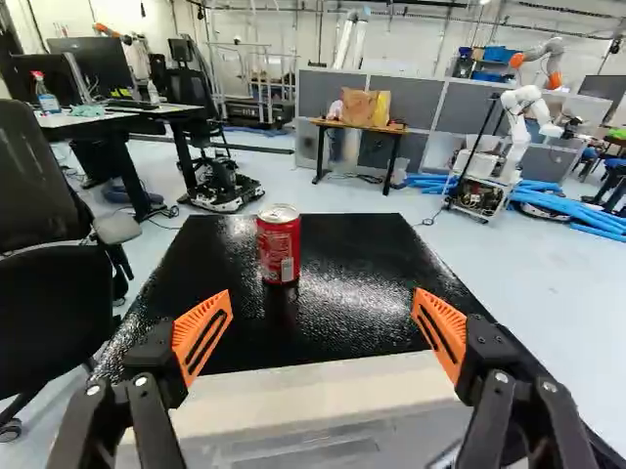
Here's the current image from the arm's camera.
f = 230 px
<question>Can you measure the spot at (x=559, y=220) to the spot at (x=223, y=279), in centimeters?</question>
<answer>359.9 cm</answer>
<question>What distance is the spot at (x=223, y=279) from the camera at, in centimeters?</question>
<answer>33.2 cm</answer>
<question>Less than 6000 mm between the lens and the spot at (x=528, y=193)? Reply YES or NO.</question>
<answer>YES</answer>
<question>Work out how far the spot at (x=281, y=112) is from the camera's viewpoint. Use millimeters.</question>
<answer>5367 mm</answer>
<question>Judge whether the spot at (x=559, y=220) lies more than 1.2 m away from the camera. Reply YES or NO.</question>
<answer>YES</answer>
